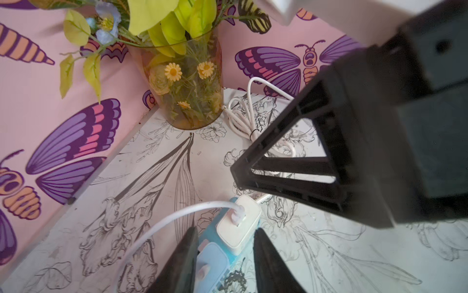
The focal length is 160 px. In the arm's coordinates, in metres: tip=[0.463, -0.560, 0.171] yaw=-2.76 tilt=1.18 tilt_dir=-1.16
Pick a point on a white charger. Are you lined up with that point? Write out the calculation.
White charger: at (234, 234)
Going straight down, the gripper lands at: (233, 259)
Gap right in the image ~ 0.003 m
Gap up in the image ~ 0.015 m
Image right, in the arm's axes = (cos(yaw), sin(yaw)) = (cos(-2.76), sin(-2.76)) = (-0.928, -0.372)
Image up, in the arm's axes = (-sin(yaw), cos(yaw)) = (0.372, -0.928)
Move = gap right * image right + gap up * image up = 0.003 * (-0.928, -0.372) + 0.015 * (0.372, -0.928) = (0.003, -0.015) m
Target = tip + move = (0.463, -0.560) + (0.003, -0.015) = (0.466, -0.575) m
Length of the move = sqrt(0.003**2 + (-0.015)**2) = 0.015 m
Lined up (within 0.02 m)? 0.015 < 0.02, so yes
